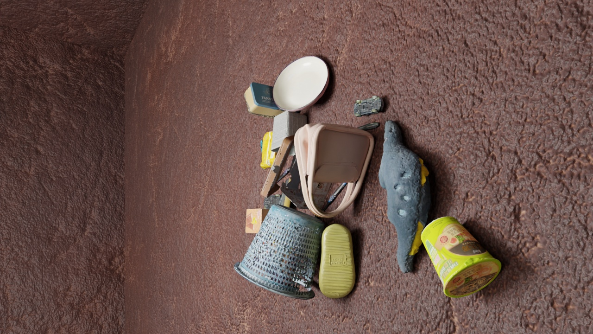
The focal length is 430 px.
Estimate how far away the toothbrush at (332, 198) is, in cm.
116.3
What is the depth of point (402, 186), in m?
0.887
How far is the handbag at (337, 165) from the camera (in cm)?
105.2
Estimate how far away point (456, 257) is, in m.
0.748
